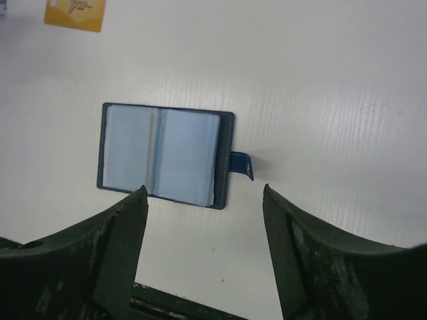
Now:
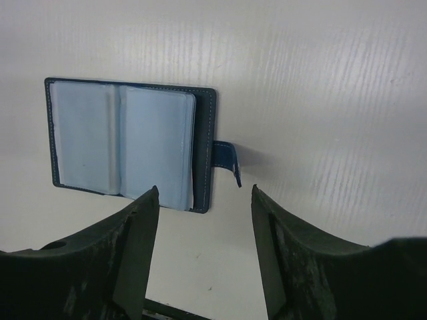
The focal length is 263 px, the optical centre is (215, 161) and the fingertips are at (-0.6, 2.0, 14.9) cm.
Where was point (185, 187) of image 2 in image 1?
[207, 187]
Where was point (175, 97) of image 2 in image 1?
[204, 117]
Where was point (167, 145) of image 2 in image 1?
[195, 153]
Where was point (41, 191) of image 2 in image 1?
[86, 192]
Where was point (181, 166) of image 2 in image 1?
[205, 170]
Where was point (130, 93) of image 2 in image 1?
[169, 114]
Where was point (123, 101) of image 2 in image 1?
[163, 120]
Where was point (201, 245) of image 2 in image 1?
[218, 239]
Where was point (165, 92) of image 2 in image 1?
[196, 113]
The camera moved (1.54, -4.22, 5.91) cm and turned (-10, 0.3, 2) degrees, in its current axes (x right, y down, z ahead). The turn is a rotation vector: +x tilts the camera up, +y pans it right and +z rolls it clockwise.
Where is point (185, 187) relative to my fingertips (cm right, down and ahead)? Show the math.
Same point in image 1: (207, 187)
Lens distortion: small
Corrected for the turn = (207, 187) rotated by (10, -0.3, -2) degrees = (206, 141)
Shift in y = 141 - 187 = -46 px
Pixels from centre = 141 - 161 = -20 px
Depth = (focal length * move down - pixels from centre * move ahead) / shift = (263 * (-4.22) - (-20) * 5.91) / (-46) = (-1109.86 - (-118.2)) / (-46) = -991.66 / (-46) = 21.6 cm
Right of the camera = (x - centre x) * depth / focal length = (185 - 215) * 21.6 / 263 = -2.5 cm
Down from the camera = (y - centre y) * depth / focal length = (187 - 161) * 21.6 / 263 = 2.1 cm
Offset = (right, down, depth) - fingertips = (-2.5, 2.1, 21.6) - (-0.6, 2.0, 14.9) = (-1.9, 0.1, 6.7) cm
Is that point where the fingertips would close? no
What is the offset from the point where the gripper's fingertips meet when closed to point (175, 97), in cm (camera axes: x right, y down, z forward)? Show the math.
Same point in image 1: (204, 117)
Lens distortion: small
Corrected for the turn = (204, 117) rotated by (10, -0.3, -2) degrees = (200, 68)
Shift in y = 68 - 97 = -29 px
Pixels from centre = 68 - 161 = -93 px
Depth = (focal length * move down - pixels from centre * move ahead) / shift = (263 * (-4.22) - (-93) * 5.91) / (-29) = (-1109.86 - (-549.63)) / (-29) = -560.23 / (-29) = 19.3 cm
Right of the camera = (x - centre x) * depth / focal length = (175 - 215) * 19.3 / 263 = -2.9 cm
Down from the camera = (y - centre y) * depth / focal length = (97 - 161) * 19.3 / 263 = -4.7 cm
Offset = (right, down, depth) - fingertips = (-2.9, -4.7, 19.3) - (-0.6, 2.0, 14.9) = (-2.3, -6.7, 4.4) cm
Is that point where the fingertips would close? no
